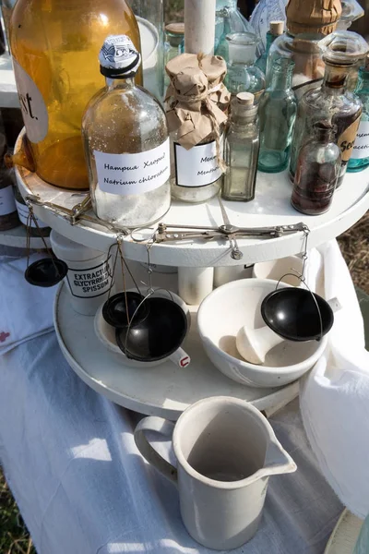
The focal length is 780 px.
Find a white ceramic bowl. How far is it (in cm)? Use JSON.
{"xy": [247, 312], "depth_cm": 94.5}
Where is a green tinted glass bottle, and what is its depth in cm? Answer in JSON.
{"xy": [277, 118], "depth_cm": 88.4}
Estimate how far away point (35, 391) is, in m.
0.983
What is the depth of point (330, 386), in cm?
84.8
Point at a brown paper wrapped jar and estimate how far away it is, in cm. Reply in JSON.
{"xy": [196, 124], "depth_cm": 77.3}
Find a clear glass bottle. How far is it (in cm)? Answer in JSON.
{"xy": [126, 142], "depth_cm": 76.3}
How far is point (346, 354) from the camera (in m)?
0.884
